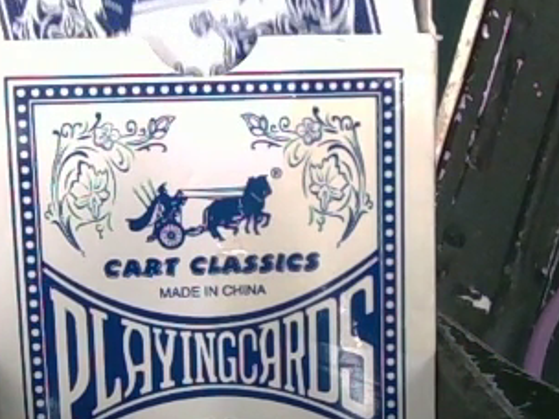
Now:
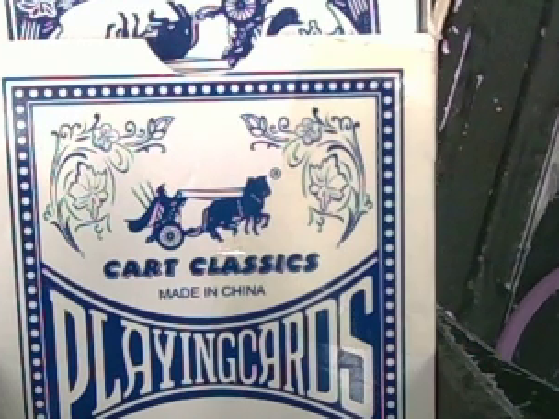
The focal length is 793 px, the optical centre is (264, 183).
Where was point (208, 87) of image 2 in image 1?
moved
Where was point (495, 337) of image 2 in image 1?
[531, 323]
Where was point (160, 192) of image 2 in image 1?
moved
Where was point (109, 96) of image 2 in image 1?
moved
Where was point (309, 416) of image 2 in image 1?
on the gripper
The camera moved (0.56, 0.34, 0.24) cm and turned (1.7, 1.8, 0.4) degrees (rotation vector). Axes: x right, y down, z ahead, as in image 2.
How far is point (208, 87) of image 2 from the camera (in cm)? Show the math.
Match in image 1: it moved, so can't triangulate
Depth by eye ≈ 10.7 cm
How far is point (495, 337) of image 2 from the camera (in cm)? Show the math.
Match in image 1: (531, 323)
Lens distortion: small
Corrected for the turn = (531, 323) rotated by (-1.7, -1.8, -0.4) degrees = (506, 344)
Parallax in x = 506 - 495 = 11 px
Pixels from centre = 506 - 264 = 242 px
Depth = (focal length * move right - pixels from centre * move ahead) / parallax = (793 * 0.56 - 242 * 0.24) / 11 = (444.08 - 58.08) / 11 = 386 / 11 = 35.1 cm
